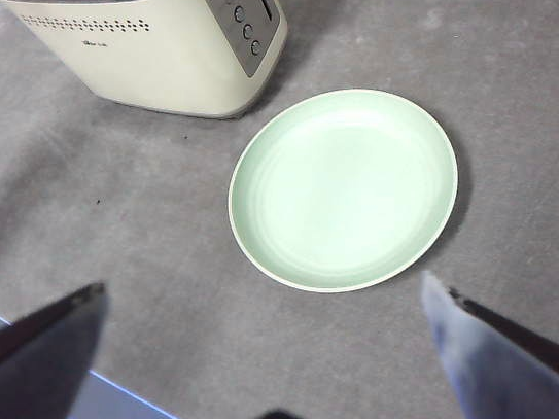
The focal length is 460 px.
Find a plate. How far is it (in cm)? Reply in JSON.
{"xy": [343, 189], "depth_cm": 41.4}
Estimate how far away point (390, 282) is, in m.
0.37
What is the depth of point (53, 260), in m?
0.50
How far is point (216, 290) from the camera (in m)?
0.42
